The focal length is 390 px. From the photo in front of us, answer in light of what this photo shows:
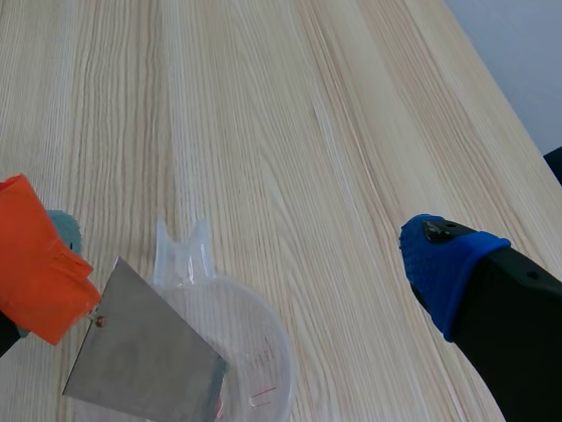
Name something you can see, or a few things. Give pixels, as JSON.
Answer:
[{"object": "clear measuring cup", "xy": [273, 402]}]

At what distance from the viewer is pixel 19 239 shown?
0.259 feet

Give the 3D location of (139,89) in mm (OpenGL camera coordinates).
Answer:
(-128, 110, -355)

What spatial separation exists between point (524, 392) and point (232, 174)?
0.279 metres

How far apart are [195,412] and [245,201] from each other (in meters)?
0.172

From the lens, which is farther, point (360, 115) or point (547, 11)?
point (547, 11)

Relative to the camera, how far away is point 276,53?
1.383 feet

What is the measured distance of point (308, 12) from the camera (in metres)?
0.473

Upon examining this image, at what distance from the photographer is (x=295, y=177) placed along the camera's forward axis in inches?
13.48

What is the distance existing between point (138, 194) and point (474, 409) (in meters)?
0.290

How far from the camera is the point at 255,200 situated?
1.055ft

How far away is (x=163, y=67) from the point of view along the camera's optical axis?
375 mm

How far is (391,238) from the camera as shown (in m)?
0.331

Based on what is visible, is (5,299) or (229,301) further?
(229,301)

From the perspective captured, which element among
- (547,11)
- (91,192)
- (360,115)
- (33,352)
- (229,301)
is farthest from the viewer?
(547,11)

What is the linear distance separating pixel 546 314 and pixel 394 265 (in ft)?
0.840

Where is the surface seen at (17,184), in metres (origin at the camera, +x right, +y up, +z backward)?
(-0.054, 0.005, -0.079)

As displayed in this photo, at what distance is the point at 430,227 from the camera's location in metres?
0.101
